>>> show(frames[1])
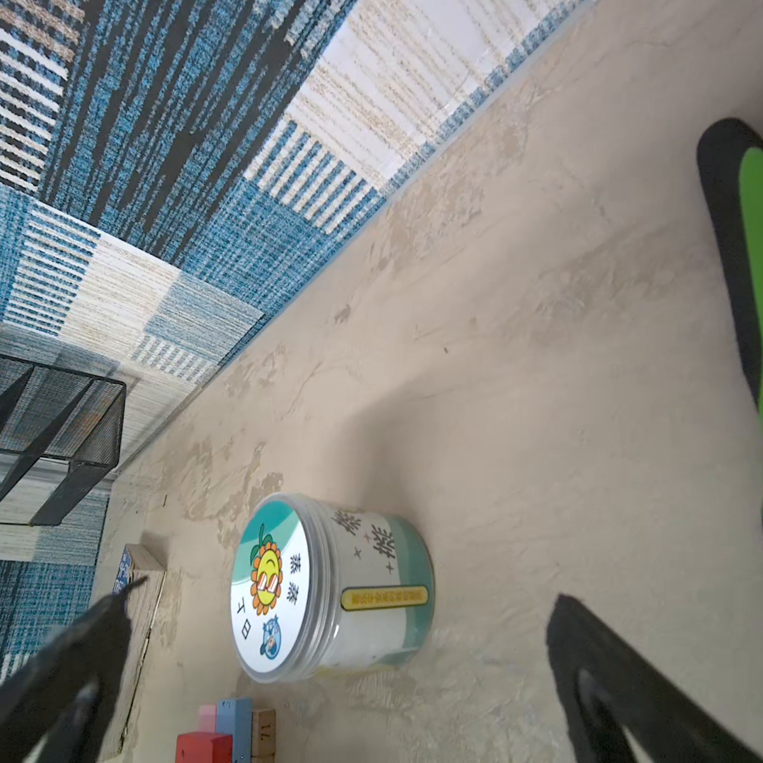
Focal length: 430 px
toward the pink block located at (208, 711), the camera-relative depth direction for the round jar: farther
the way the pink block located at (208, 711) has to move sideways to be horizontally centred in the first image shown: right.
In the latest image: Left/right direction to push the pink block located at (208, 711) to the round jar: right.
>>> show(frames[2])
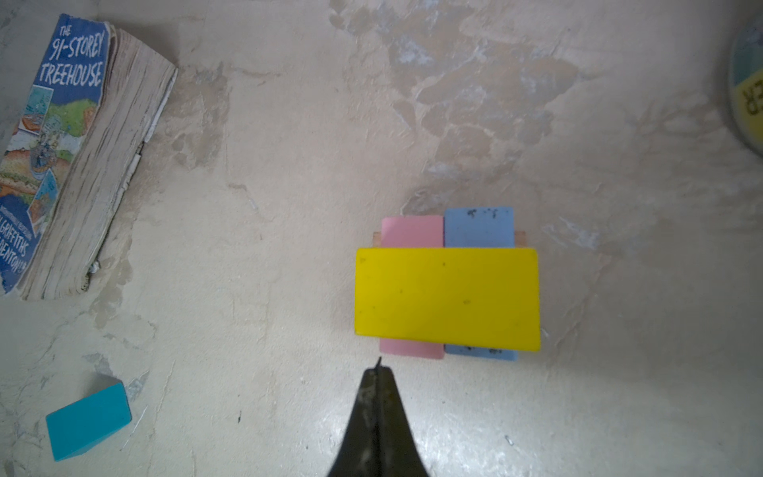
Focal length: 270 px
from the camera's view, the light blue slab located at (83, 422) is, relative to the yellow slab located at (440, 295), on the left.
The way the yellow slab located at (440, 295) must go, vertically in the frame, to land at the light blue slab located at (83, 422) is down.
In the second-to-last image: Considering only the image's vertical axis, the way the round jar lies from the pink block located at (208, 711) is up.
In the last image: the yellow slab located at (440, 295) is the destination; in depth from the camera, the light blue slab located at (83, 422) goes closer
